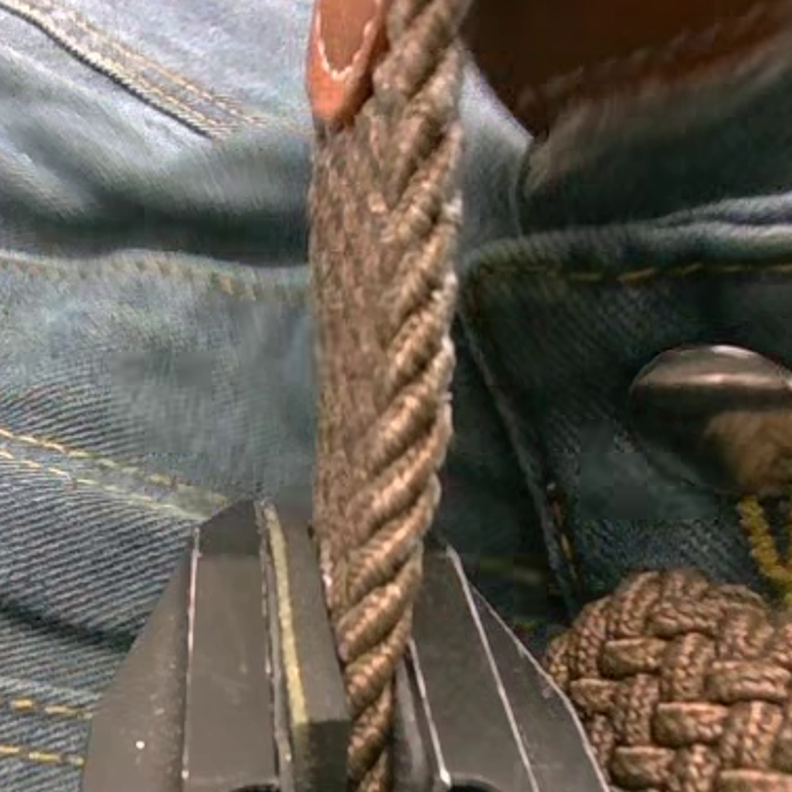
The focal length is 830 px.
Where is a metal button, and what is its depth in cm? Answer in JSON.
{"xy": [728, 422], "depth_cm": 8.1}
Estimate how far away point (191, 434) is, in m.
0.113
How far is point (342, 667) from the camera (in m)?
0.064
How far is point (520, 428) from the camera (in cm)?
9.9
